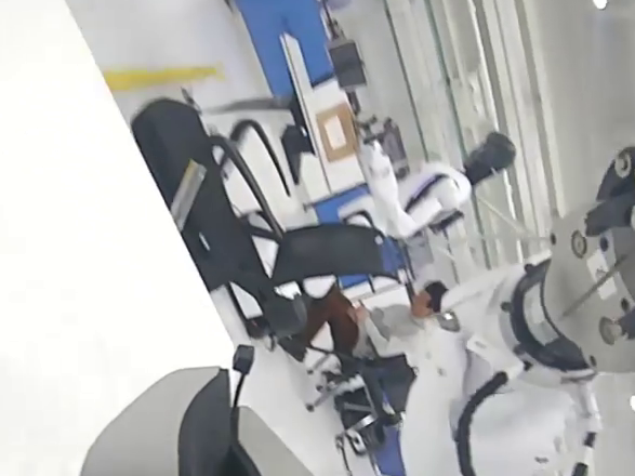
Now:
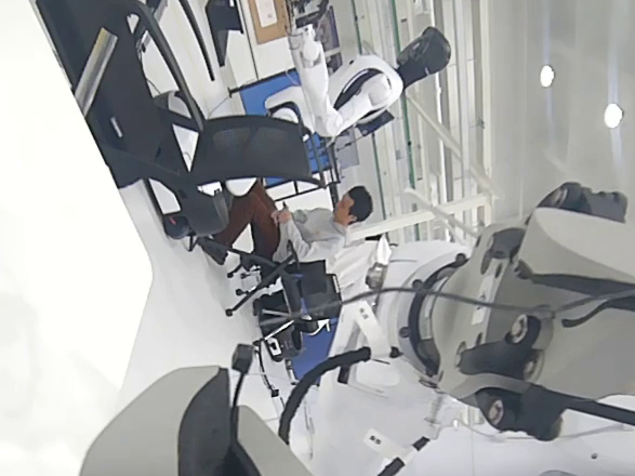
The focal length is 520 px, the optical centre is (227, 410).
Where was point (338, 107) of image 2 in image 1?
[408, 211]
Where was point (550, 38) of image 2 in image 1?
[616, 127]
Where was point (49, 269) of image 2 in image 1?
[149, 355]
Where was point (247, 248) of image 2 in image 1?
[326, 345]
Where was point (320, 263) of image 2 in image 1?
[401, 356]
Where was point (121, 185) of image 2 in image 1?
[210, 288]
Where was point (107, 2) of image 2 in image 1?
[196, 140]
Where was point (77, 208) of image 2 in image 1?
[173, 304]
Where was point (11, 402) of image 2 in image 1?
hidden
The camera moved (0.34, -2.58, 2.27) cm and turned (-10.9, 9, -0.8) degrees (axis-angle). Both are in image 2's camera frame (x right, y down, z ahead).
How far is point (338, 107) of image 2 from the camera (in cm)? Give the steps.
Match in image 1: (408, 211)
Lens distortion: small
Corrected for the turn = (408, 211) rotated by (10.9, -9, 0.8) degrees = (336, 101)
Shift in y = 101 − 107 = -6 px, too small to triangulate
Estimated depth ≈ 225.9 cm
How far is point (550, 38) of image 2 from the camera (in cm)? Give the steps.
Match in image 1: (616, 127)
Lens distortion: too large to triangulate
Estimated depth ≈ 487.7 cm
